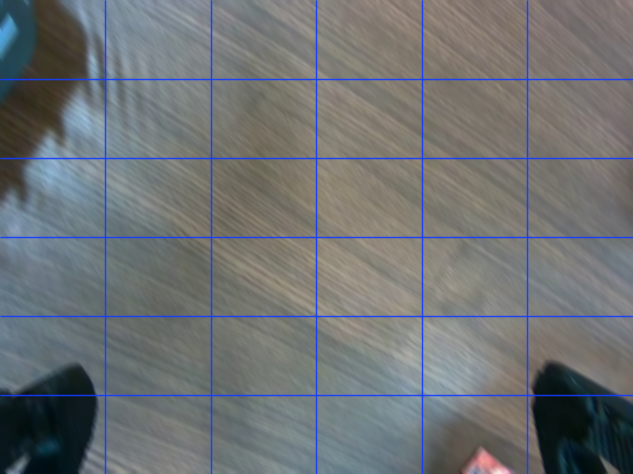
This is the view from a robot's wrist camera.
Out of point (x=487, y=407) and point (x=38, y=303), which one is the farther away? point (x=487, y=407)
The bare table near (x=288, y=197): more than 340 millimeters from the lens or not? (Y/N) N.
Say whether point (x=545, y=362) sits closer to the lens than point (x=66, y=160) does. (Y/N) N.
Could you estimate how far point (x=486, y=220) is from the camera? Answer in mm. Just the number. 300
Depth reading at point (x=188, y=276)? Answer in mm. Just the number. 248
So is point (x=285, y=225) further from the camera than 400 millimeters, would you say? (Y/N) N.
